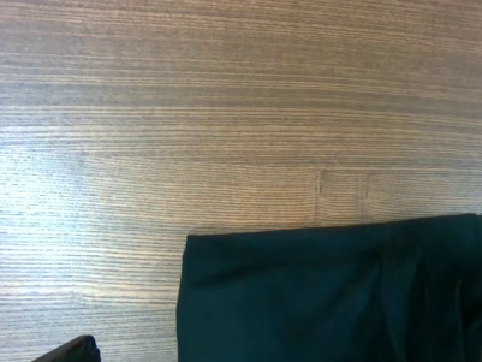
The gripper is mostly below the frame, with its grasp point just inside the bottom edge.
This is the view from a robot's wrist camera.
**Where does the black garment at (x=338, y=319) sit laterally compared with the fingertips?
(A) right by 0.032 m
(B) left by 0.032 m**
(A) right by 0.032 m

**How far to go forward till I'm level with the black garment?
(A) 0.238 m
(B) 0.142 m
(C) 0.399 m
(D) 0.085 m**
(B) 0.142 m

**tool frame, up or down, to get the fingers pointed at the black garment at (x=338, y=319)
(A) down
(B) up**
(A) down

